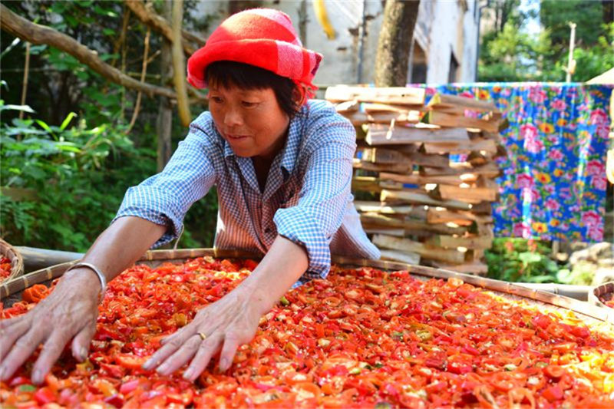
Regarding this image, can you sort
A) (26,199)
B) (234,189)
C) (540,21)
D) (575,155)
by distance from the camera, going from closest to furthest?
1. (234,189)
2. (26,199)
3. (575,155)
4. (540,21)

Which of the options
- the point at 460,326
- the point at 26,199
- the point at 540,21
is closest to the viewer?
the point at 460,326

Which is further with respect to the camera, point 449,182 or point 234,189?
point 449,182

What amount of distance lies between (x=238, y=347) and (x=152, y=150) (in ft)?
20.6

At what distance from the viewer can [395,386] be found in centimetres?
121

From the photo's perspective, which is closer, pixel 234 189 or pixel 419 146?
pixel 234 189

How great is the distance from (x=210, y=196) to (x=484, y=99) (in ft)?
11.8

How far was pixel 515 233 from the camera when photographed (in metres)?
6.10

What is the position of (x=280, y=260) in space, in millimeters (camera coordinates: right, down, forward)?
(-66, 139, 1441)

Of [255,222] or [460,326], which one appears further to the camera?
[255,222]

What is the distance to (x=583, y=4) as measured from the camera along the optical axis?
56.6 feet

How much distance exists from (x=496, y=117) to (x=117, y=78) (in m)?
3.40

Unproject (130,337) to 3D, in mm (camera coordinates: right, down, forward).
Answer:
(-432, 326, 1421)

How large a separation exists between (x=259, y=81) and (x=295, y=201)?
1.92 feet

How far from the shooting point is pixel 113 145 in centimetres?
587

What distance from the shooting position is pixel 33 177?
4.91m

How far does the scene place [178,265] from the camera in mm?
2322

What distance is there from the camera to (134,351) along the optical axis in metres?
1.30

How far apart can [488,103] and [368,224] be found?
60.4 inches

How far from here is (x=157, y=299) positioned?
5.83 feet

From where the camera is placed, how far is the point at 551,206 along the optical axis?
5.97 metres

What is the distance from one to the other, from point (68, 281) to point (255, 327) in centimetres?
45

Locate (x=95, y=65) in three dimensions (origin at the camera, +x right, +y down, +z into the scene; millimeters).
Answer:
(-1661, -1091, 4551)
